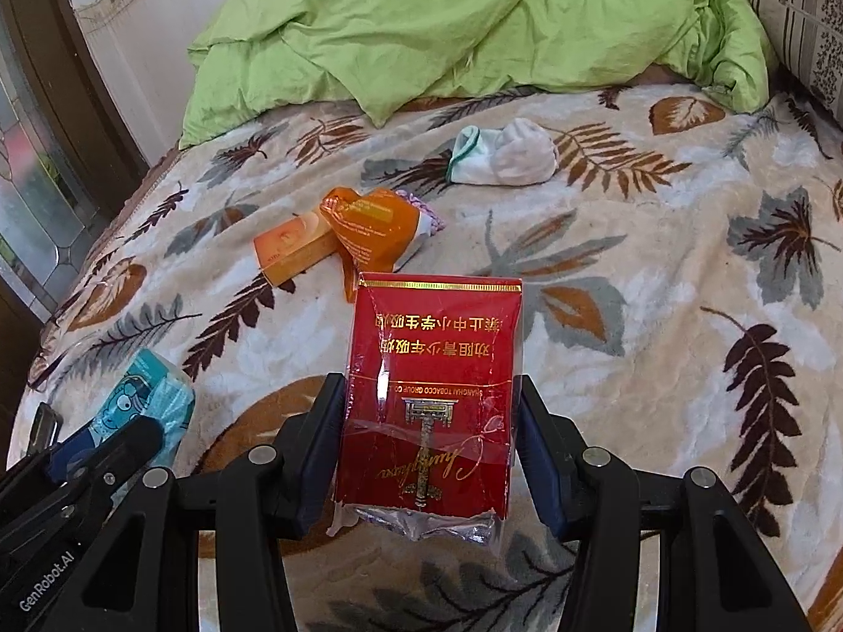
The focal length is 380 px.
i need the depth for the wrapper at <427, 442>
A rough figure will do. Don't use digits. Ten centimetres.
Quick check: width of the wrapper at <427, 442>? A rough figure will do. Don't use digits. Five centimetres.
